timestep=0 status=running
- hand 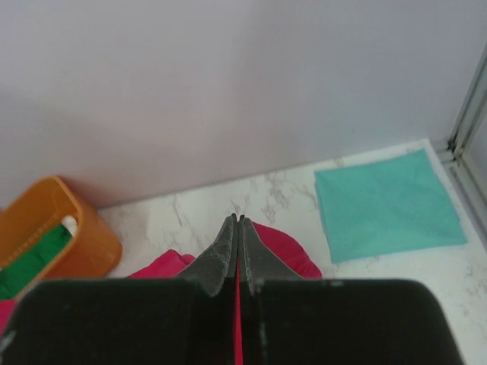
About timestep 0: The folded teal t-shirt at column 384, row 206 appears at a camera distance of 57.9 cm.
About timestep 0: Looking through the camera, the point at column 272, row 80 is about 51.8 cm away.
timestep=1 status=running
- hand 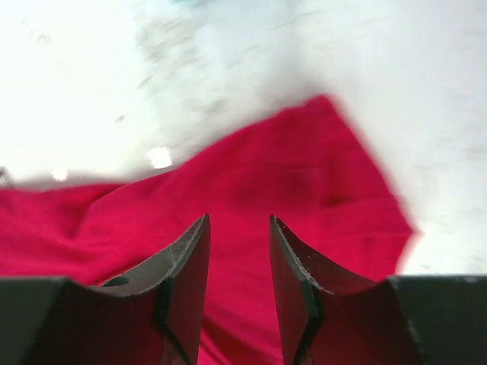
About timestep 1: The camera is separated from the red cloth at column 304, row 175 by 17.5 cm.
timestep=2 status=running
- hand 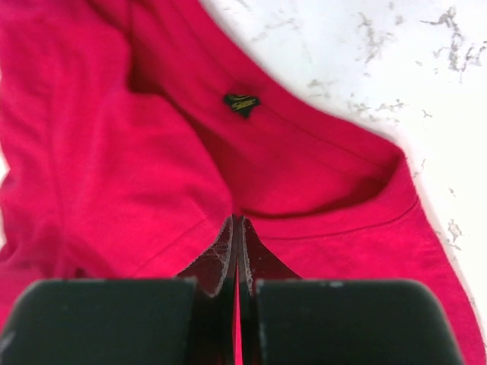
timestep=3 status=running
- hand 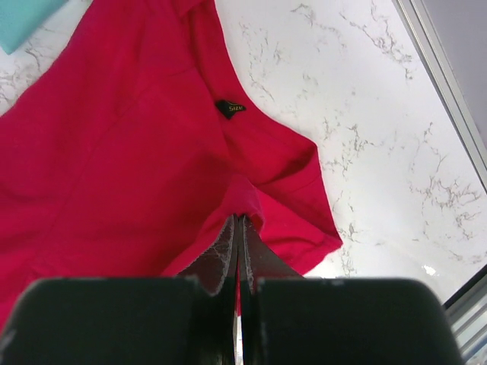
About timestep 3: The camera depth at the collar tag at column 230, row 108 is 22.5 cm.
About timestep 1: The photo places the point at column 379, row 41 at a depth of 15.7 cm.
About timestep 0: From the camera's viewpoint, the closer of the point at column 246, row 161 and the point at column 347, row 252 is the point at column 347, row 252.
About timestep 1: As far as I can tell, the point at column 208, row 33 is 16.4 cm from the camera.
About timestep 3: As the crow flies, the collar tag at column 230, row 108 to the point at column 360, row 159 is 13.5 cm.
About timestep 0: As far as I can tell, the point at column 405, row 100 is 55.9 cm from the camera.
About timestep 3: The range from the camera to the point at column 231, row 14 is 22.1 cm.
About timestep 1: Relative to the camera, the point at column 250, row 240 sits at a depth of 18.9 cm.
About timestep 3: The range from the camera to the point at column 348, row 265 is 30.2 cm.
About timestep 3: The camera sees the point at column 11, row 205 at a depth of 20.8 cm.
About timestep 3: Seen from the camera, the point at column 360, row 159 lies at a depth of 27.7 cm.
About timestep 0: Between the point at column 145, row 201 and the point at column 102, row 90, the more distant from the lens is the point at column 145, row 201.
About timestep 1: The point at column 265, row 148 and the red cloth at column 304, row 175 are 3.1 cm apart.
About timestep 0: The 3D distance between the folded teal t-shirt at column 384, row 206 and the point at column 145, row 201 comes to 59.3 cm.
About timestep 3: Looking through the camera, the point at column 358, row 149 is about 27.4 cm away.
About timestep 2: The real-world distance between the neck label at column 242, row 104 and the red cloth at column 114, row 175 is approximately 10.3 cm.
